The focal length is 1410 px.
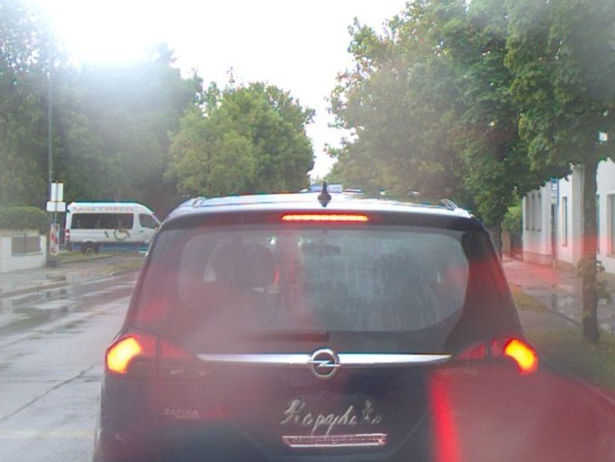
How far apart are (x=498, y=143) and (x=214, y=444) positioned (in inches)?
1015

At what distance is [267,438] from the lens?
198 inches

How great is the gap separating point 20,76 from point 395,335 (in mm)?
58116

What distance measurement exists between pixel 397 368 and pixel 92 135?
54.5 metres

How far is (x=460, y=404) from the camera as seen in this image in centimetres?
502

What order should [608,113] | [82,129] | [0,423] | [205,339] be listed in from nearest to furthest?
1. [205,339]
2. [0,423]
3. [608,113]
4. [82,129]

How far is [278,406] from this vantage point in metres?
5.00

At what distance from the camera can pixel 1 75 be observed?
2358 inches

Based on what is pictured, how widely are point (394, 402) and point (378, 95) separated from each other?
168ft

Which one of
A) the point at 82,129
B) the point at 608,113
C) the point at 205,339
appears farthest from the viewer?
the point at 82,129

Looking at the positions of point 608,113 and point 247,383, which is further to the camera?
point 608,113

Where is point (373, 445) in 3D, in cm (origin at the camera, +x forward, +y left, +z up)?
(498, -23, -72)

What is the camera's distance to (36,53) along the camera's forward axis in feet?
192

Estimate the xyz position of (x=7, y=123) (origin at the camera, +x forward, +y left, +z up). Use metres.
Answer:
(56.57, 11.86, 4.05)

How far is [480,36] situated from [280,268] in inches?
999

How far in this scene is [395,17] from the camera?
2350 inches

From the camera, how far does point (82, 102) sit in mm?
58888

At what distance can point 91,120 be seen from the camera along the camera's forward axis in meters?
59.4

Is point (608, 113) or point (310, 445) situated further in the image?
point (608, 113)

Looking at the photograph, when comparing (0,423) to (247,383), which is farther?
(0,423)

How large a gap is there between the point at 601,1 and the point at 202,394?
11.9 meters

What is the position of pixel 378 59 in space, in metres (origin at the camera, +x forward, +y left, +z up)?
(56.92, -2.87, 6.61)

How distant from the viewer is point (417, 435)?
196 inches
